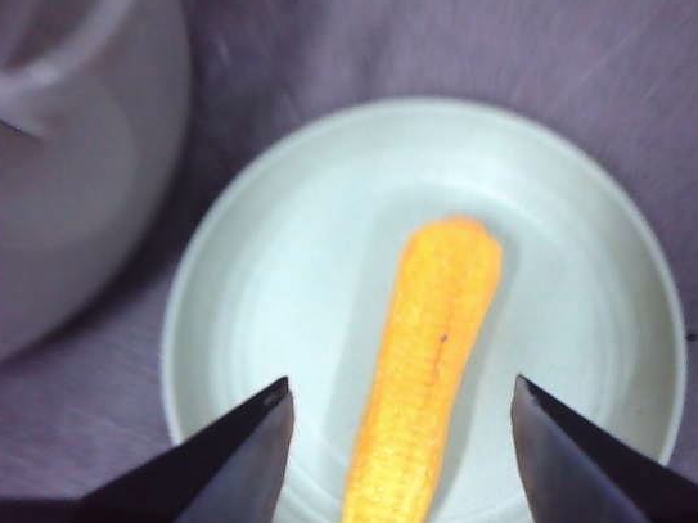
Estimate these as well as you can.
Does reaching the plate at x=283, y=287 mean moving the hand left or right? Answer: left
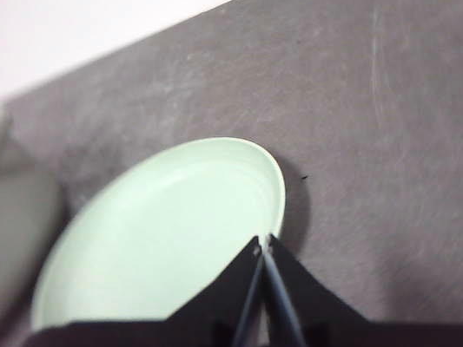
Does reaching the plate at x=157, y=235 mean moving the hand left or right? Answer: left
